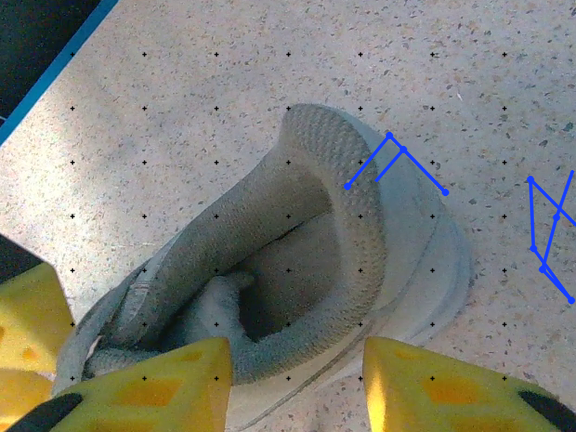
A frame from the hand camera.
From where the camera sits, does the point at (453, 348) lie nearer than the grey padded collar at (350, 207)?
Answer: No
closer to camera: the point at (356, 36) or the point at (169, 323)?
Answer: point at (169, 323)
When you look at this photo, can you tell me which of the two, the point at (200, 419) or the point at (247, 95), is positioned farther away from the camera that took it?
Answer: point at (247, 95)
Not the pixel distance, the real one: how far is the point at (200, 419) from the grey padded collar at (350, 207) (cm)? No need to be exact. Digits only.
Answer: 5
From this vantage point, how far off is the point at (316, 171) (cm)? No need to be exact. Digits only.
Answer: 9
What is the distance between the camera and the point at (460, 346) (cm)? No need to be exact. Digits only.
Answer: 16
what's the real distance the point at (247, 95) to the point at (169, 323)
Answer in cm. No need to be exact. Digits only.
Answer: 19
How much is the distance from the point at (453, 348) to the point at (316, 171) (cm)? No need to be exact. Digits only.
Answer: 12
